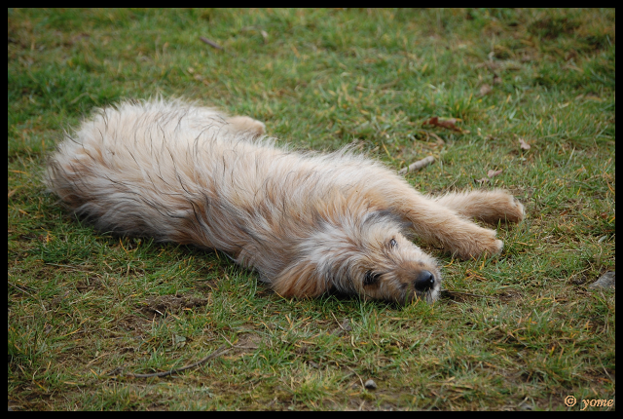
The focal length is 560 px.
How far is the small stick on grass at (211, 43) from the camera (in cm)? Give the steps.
Opposite edges: (199, 37), (222, 49)
Actual span ≈ 34.7 cm
Span in pixels = √((222 - 199)² + (49 - 37)²) = 26 px
Distance from the camera = focal length × actual span / span in pixels = 560 × 34.7 / 26 = 747.4 cm
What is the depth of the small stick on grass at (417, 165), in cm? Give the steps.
Opposite edges: (399, 174), (435, 157)
Actual span ≈ 35.5 cm
Span in pixels = √((435 - 399)² + (174 - 157)²) = 40 px
Distance from the camera = focal length × actual span / span in pixels = 560 × 35.5 / 40 = 497.0 cm
